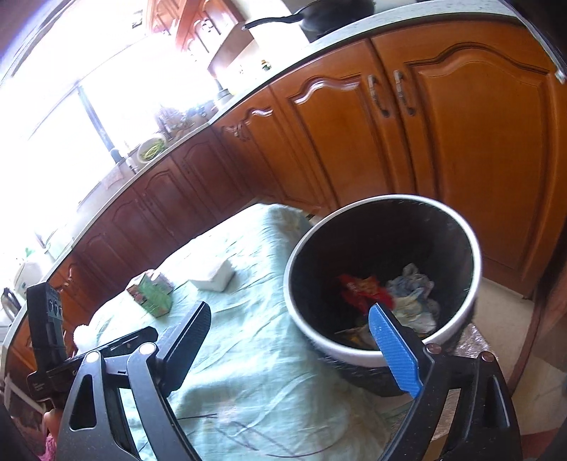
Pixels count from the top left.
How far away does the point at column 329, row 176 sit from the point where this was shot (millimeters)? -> 838 millimeters
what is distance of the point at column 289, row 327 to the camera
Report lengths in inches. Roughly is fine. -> 9 inches
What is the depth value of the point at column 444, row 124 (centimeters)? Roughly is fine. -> 34 centimeters
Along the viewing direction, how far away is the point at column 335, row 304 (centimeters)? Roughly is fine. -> 29 centimeters
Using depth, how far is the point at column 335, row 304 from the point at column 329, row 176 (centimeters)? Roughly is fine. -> 66 centimeters
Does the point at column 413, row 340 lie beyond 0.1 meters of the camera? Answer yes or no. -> no
